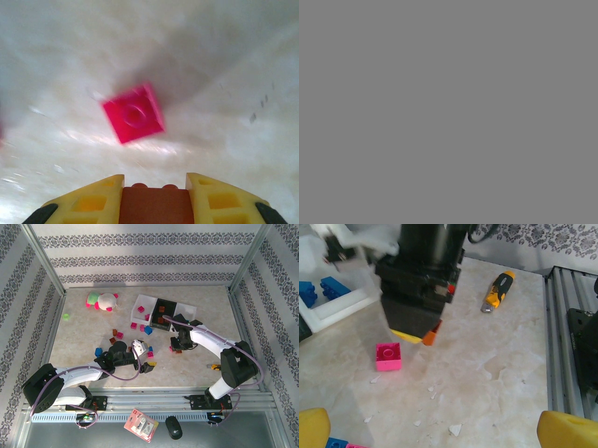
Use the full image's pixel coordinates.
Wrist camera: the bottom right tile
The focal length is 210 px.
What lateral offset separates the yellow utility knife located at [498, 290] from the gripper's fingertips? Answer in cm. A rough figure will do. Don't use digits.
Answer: Right: thirteen centimetres
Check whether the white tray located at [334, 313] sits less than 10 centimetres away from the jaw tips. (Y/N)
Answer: N
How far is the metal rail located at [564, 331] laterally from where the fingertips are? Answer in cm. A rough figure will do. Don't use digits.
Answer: Right: twenty-three centimetres
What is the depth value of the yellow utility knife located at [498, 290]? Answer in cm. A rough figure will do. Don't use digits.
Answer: Forty-one centimetres
